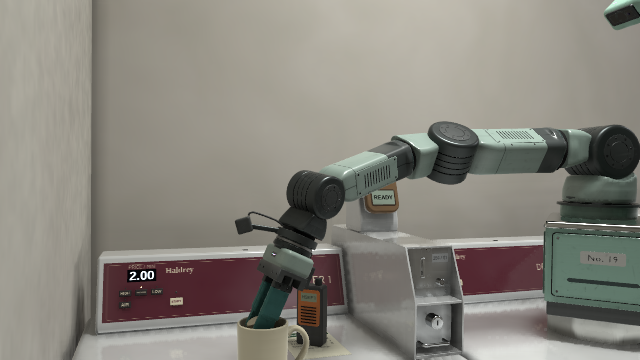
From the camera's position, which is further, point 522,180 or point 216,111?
point 522,180

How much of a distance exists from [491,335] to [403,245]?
0.291 m

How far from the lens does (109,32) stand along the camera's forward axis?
52.63 inches

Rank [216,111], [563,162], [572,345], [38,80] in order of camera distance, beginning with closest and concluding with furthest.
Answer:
[38,80]
[572,345]
[563,162]
[216,111]

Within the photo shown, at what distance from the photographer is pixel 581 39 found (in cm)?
182.8

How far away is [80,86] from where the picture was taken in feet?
3.651

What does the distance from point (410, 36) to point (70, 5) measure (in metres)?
1.001

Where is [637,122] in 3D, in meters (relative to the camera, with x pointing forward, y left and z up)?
(1.919, -1.186, 0.215)

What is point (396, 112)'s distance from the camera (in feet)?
5.259

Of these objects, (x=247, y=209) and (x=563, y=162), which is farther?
(x=247, y=209)

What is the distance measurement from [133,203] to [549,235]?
3.322ft

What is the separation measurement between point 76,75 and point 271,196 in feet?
2.030

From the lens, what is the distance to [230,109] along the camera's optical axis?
4.724 feet

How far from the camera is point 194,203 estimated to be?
4.639ft

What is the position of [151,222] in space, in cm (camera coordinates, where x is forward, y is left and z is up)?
(137.9, 45.2, -11.4)

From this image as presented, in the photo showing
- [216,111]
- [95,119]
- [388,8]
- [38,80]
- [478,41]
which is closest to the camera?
[38,80]

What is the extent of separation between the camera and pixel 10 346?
21.91 inches

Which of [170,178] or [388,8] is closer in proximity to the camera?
[170,178]

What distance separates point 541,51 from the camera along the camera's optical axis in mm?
1774

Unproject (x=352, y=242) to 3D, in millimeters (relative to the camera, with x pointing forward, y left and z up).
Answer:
(1187, -75, -144)

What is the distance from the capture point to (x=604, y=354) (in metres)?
0.951

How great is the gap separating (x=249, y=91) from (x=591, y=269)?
3.145 feet

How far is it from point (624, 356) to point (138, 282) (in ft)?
3.123
